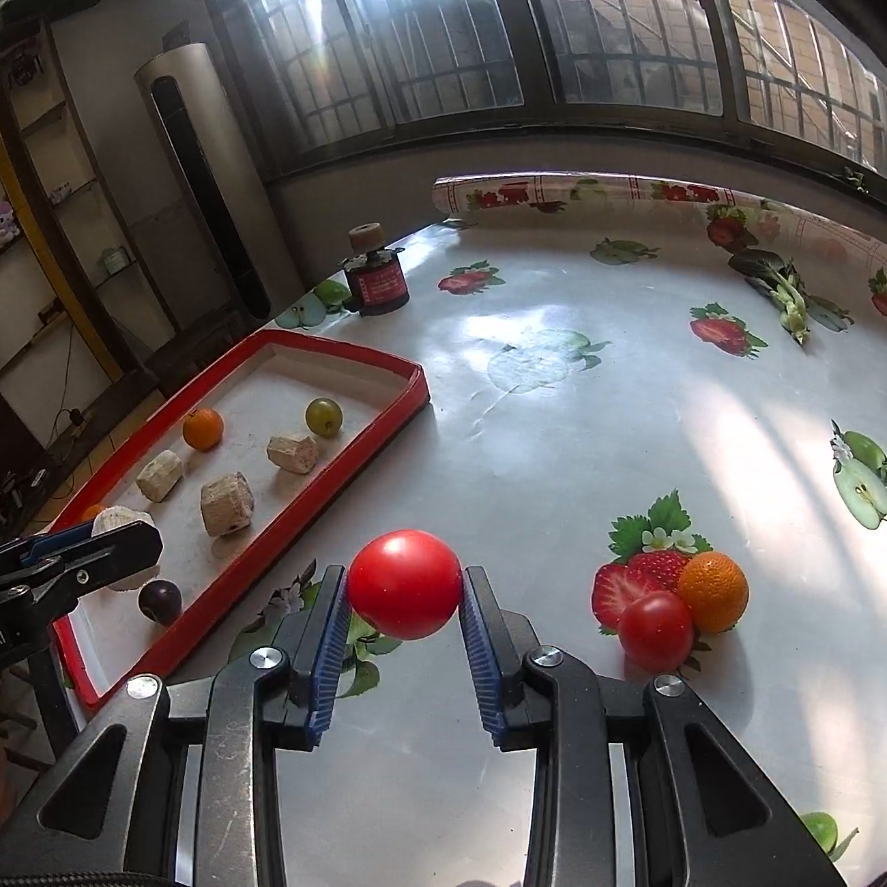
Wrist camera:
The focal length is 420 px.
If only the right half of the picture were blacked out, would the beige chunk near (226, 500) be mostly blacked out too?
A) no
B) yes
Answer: A)
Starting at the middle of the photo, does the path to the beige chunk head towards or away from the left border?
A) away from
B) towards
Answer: B)
